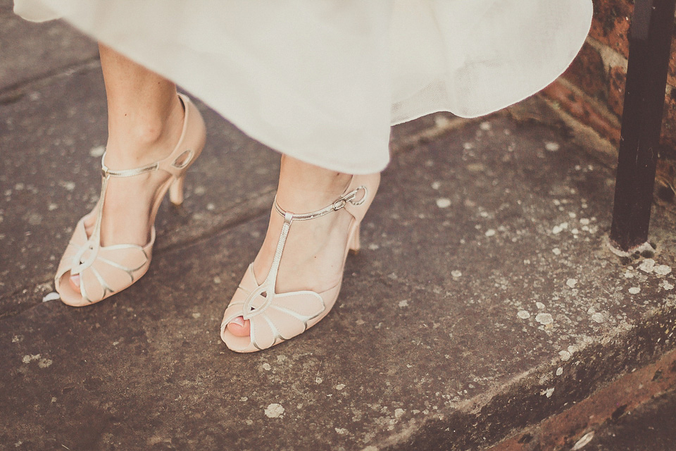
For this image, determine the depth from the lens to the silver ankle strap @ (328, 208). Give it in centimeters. about 82.4 cm
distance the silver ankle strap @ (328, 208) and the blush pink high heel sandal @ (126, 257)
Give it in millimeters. about 194 mm
